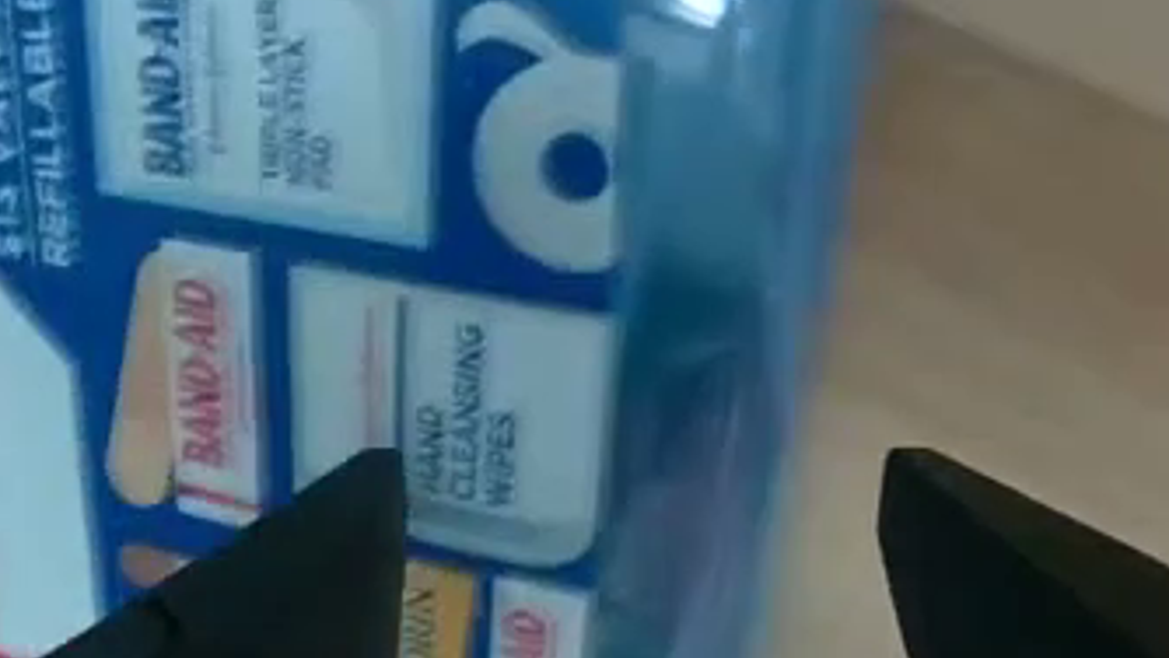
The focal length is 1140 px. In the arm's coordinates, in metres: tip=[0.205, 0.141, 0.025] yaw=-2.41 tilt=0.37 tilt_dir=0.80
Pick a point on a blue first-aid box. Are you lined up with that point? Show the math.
Blue first-aid box: at (225, 218)
Going straight down, the gripper lands at: (738, 415)
Error right in the image ≈ -0.048 m
Error up in the image ≈ 0.024 m
Image right, in the arm's axes = (cos(yaw), sin(yaw)) = (cos(-2.41), sin(-2.41)) = (-0.744, -0.668)
Image up, in the arm's axes = (-sin(yaw), cos(yaw)) = (0.668, -0.744)
Move = error right × image right + error up × image up = -0.048 × (-0.744, -0.668) + 0.024 × (0.668, -0.744) = (0.052, 0.014) m
New position = tip + move = (0.205, 0.141) + (0.052, 0.014) = (0.257, 0.155) m
Distance to move = √(0.052² + 0.014²) = 0.054 m
Lined up (within 0.02 m)? 0.054 ≥ 0.02, so no
